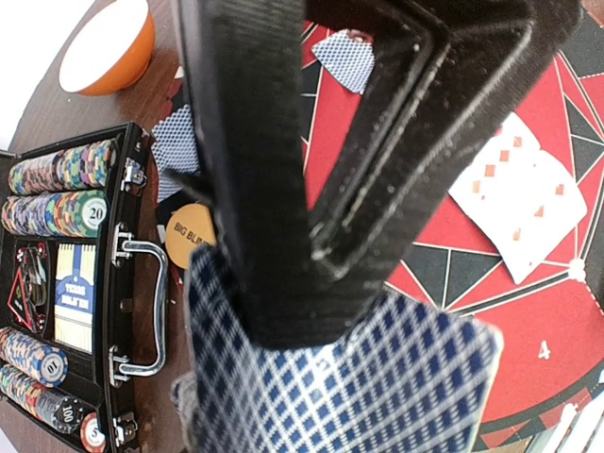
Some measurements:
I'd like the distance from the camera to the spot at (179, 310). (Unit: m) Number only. 0.221
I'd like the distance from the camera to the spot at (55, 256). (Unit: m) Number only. 0.232
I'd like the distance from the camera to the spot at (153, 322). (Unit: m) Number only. 0.225
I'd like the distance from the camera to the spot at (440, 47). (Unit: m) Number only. 0.050
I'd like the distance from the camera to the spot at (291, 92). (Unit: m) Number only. 0.030
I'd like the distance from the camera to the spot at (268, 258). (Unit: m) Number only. 0.039
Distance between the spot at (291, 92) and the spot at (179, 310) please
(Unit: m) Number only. 0.225
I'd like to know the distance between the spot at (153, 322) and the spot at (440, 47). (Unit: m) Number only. 0.253
